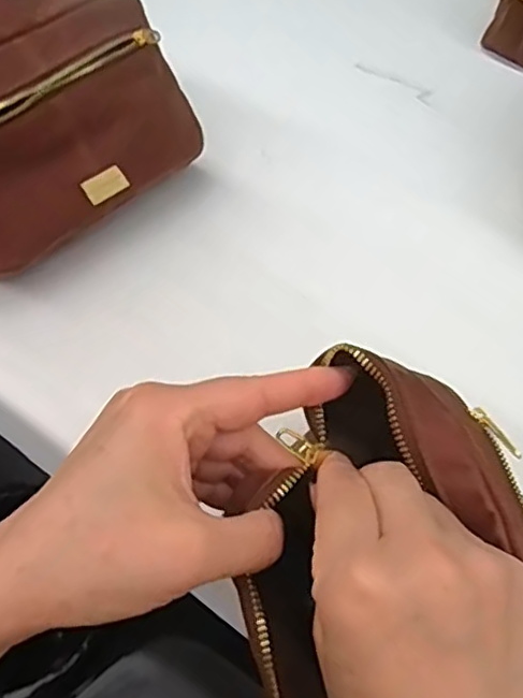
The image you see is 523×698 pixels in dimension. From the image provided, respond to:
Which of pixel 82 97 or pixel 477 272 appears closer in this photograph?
pixel 82 97

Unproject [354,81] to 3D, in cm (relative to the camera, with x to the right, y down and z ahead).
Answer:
(8.4, -24.1, 60.8)

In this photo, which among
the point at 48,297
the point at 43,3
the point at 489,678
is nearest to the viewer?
the point at 489,678

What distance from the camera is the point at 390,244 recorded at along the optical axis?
0.506m

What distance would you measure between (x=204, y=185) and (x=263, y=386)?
27.1 centimetres

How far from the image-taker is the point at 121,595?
22.5 centimetres

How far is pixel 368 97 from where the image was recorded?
59.7 centimetres

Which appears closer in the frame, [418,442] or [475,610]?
[475,610]

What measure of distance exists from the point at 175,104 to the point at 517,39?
351mm

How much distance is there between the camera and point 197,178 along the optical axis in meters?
0.498

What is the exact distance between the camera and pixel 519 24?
59.9 cm

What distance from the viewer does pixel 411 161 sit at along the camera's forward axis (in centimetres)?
55.0

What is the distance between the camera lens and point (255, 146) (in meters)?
0.529

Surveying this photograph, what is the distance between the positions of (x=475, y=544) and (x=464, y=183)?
394 millimetres

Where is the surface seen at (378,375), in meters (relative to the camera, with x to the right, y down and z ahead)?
(0.046, 0.010, 0.263)

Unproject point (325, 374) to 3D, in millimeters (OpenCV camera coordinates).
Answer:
(27, 10, 279)

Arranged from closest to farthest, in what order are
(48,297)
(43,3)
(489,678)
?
(489,678), (43,3), (48,297)

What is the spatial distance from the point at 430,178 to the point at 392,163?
0.033m

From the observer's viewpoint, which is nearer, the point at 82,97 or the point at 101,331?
the point at 82,97

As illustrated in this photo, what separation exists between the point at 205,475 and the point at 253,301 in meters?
0.211

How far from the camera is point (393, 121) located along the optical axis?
580 millimetres

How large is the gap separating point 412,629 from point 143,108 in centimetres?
35.8

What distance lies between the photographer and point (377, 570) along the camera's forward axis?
19.7 centimetres
